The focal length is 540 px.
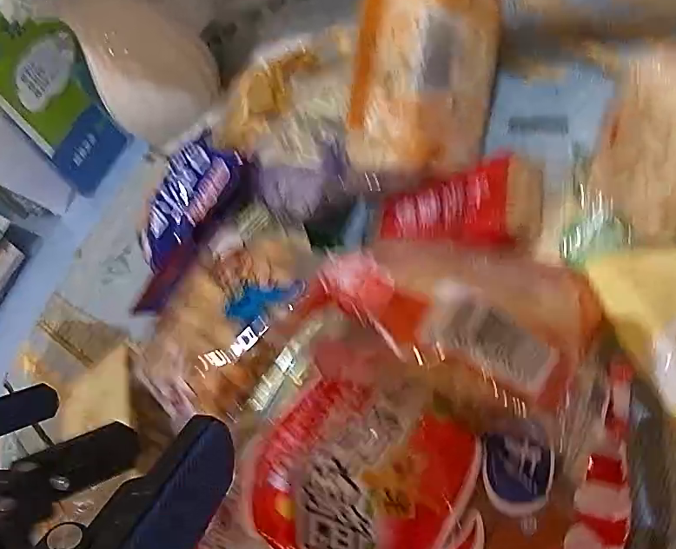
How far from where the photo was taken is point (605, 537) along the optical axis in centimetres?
10.0

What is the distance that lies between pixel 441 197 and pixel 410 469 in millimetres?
90

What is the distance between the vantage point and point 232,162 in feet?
0.77

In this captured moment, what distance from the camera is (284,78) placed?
0.27 metres

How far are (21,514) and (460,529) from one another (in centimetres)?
13.1

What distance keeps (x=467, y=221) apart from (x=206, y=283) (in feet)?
0.30

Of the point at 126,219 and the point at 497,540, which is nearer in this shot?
the point at 497,540

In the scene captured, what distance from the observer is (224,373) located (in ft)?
0.52

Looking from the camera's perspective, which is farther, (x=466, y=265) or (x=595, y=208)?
(x=595, y=208)

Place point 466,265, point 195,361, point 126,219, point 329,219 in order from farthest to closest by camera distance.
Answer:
1. point 126,219
2. point 329,219
3. point 195,361
4. point 466,265

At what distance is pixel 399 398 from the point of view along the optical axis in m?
0.12

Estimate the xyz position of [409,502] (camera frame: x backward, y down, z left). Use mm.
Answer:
(-108, 49, -14)

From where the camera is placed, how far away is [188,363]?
0.17 metres

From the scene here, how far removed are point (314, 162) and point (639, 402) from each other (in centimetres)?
13.6

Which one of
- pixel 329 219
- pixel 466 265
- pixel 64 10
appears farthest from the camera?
pixel 64 10

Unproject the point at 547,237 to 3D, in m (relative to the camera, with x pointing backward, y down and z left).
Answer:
(-0.148, -0.011, -0.061)

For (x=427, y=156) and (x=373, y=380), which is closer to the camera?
(x=373, y=380)

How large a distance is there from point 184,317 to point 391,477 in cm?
10.3

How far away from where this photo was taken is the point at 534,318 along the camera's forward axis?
0.11 m

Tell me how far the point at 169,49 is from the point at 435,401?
0.34m

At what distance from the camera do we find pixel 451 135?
159mm

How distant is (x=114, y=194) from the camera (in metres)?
0.45

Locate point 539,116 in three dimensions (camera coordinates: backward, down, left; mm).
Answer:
(-201, -65, -80)
